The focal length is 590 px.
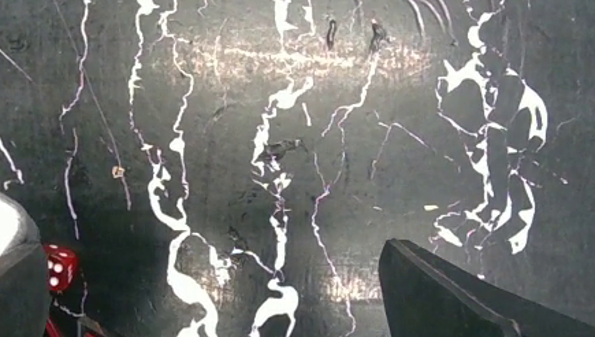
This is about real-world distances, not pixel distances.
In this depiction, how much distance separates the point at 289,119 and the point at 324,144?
0.021m

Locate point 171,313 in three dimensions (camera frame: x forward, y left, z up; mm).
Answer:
(287, 63, -71)

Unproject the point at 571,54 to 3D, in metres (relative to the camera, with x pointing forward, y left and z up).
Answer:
(0.295, -0.126, 0.053)

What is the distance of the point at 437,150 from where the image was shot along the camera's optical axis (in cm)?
29.2

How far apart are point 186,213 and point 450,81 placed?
0.140 metres

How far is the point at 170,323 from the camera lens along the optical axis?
11.31 inches

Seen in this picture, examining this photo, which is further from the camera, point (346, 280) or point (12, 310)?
point (346, 280)

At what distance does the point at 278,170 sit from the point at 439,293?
0.589ft

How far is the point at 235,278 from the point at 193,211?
0.039 m

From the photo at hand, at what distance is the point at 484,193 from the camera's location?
29.5 cm

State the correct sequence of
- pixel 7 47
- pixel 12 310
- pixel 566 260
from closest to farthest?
pixel 12 310
pixel 7 47
pixel 566 260

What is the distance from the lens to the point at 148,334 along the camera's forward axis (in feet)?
0.941

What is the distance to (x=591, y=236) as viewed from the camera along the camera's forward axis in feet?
0.983

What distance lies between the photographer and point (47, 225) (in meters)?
0.281

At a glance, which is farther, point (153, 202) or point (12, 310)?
point (153, 202)

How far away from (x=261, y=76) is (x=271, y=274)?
96 millimetres

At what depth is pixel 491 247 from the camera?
0.296 meters

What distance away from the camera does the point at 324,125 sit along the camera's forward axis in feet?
0.945

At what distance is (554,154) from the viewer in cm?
29.6

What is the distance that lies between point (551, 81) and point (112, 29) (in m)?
0.210

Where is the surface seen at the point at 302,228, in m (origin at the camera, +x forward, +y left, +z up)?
(0.290, -0.002, -0.029)

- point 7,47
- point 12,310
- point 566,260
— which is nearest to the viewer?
point 12,310

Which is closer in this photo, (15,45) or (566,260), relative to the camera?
(15,45)
